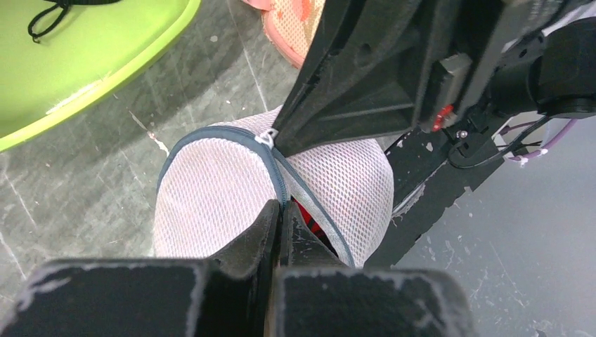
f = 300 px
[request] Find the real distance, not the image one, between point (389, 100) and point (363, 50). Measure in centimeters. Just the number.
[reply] 3.9
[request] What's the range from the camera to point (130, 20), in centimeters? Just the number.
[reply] 30.3
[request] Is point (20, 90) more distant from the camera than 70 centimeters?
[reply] No.
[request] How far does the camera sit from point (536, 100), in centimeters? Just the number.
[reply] 32.3
